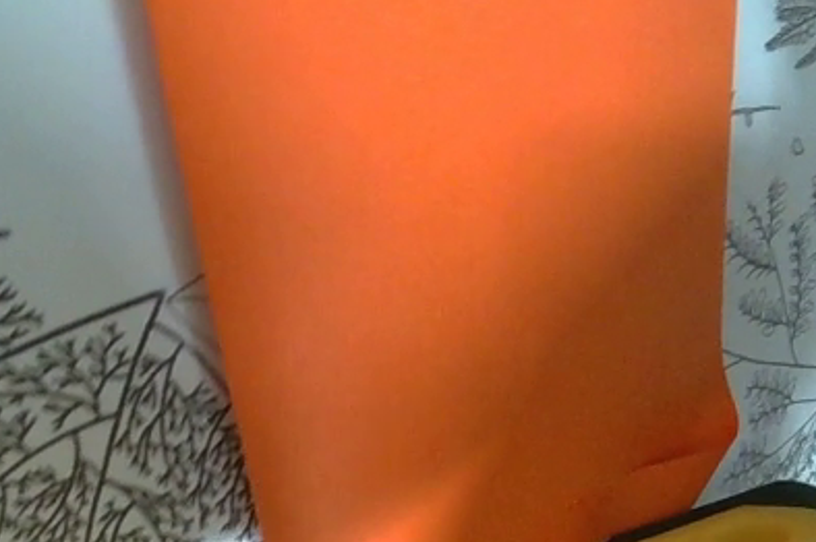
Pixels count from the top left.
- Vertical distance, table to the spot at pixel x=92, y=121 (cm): 0.0
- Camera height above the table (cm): 8.3
